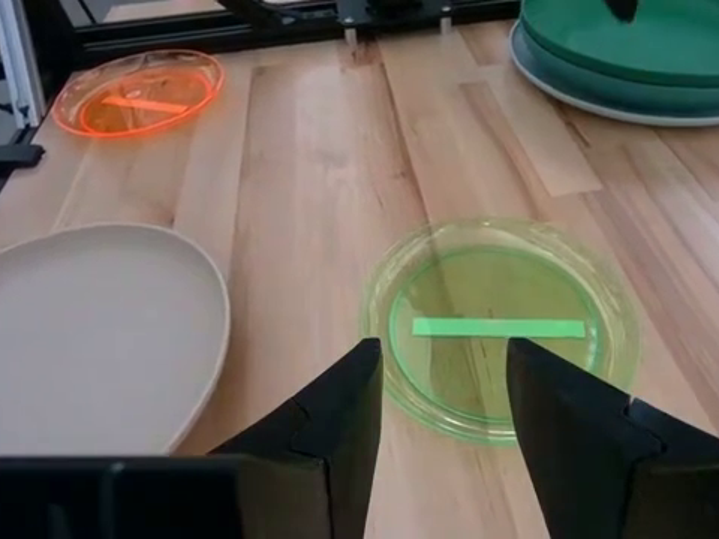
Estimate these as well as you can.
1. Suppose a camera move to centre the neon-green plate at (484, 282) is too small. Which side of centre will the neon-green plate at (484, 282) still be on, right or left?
right
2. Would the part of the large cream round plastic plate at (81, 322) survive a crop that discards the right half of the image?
yes
